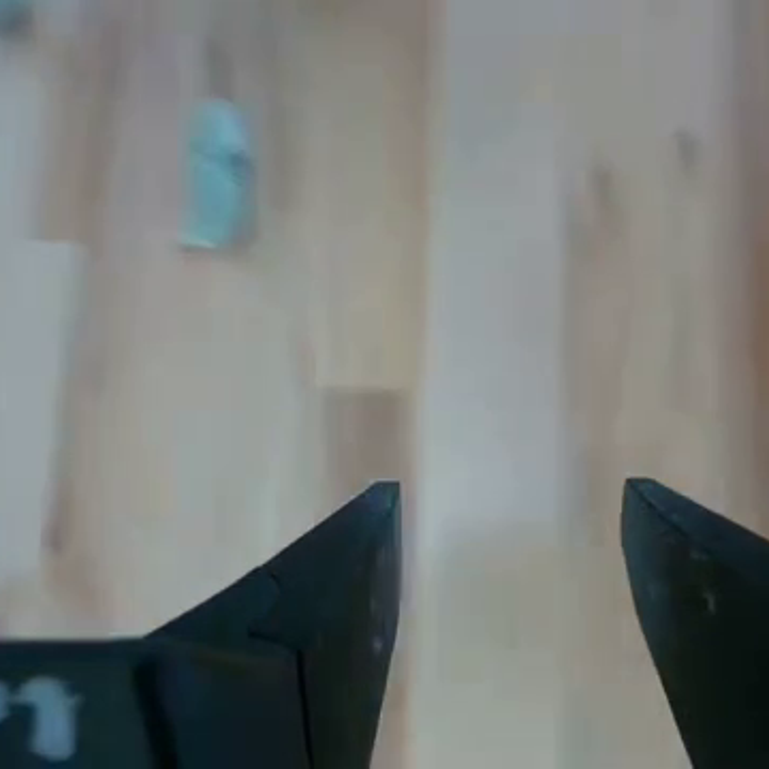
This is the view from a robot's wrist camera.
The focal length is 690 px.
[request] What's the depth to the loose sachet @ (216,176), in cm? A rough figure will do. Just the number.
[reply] 23
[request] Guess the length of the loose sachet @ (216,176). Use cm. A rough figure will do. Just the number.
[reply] 5
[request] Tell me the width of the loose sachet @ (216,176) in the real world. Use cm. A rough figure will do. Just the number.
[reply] 2
